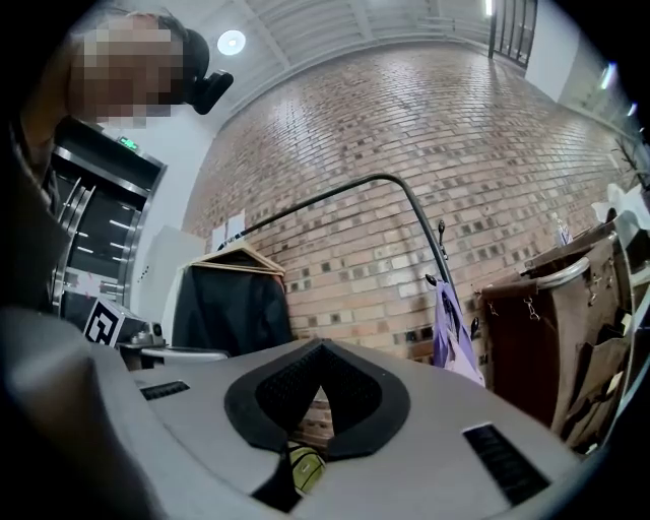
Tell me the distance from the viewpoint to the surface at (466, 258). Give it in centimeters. 52.0 centimeters
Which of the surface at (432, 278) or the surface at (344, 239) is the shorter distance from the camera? the surface at (432, 278)
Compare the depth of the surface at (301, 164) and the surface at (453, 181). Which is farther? the surface at (301, 164)
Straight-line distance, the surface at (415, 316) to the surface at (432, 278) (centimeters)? 26.9 centimeters
